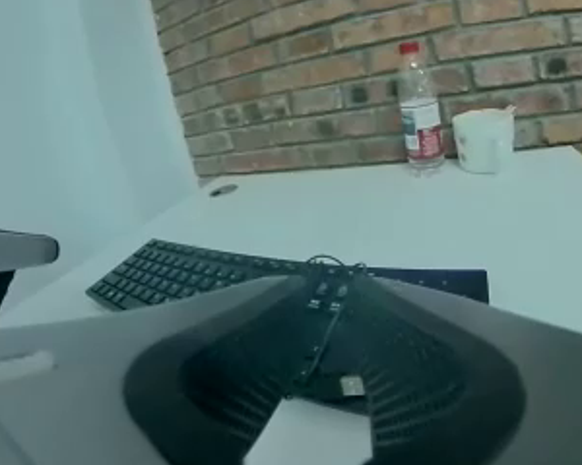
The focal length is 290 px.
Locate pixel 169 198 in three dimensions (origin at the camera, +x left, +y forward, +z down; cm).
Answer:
(32.3, 76.9, -7.9)

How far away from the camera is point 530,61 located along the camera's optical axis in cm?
33.1

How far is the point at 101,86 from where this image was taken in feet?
1.859

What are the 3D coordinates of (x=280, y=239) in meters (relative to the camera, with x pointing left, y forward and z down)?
(0.015, 0.422, 0.010)

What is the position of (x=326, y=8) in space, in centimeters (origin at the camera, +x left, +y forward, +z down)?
(-5.9, 43.2, -40.8)

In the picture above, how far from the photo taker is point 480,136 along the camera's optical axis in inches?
14.47

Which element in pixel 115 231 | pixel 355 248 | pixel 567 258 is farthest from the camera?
pixel 115 231

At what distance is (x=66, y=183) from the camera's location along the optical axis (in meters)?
0.577

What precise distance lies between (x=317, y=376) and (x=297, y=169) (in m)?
0.511

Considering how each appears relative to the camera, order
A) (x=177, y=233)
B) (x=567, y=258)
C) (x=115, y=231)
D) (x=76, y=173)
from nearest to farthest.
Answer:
(x=567, y=258), (x=177, y=233), (x=76, y=173), (x=115, y=231)

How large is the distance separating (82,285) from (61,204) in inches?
10.91

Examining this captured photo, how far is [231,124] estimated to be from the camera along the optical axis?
2.197ft

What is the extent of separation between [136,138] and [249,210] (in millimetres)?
378

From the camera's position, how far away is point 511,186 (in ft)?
1.139

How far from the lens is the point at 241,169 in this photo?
0.727 meters

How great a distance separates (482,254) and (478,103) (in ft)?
1.014

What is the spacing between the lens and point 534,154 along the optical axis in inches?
15.53

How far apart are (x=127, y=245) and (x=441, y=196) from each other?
1.769 ft

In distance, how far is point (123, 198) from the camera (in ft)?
2.198

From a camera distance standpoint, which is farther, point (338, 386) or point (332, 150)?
point (332, 150)

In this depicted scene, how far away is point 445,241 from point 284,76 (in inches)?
17.71

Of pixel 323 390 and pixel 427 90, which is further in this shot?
pixel 427 90

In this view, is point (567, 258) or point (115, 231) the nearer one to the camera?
point (567, 258)
